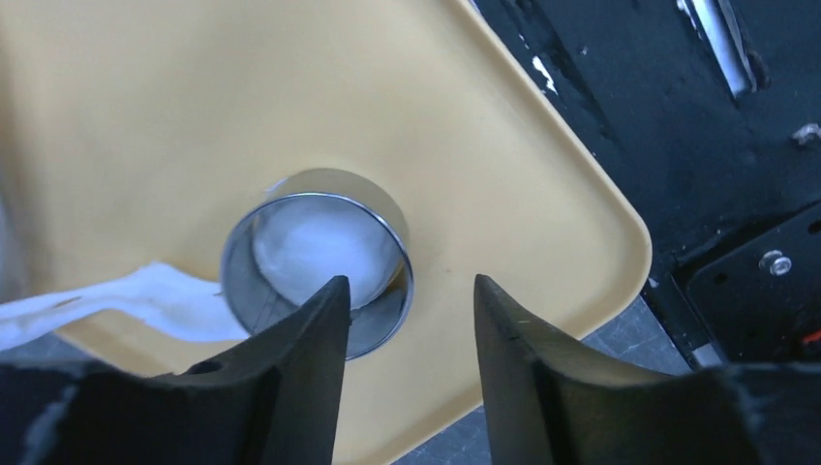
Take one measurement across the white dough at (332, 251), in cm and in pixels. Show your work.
Physical size: about 6.1 cm
Edges: (254, 246), (401, 257)
Apparent size = sqrt((401 - 254)^2 + (257 - 246)^2) = 147 px
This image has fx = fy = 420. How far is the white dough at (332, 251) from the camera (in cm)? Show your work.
Depth = focal length * physical size / apparent size = 420 * 6.1 / 147 = 17.4 cm
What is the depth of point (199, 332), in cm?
19.4
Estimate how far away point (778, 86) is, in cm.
15.2
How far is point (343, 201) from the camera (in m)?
0.16
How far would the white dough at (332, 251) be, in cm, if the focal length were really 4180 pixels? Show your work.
Depth = focal length * physical size / apparent size = 4180 * 6.1 / 147 = 173.5 cm
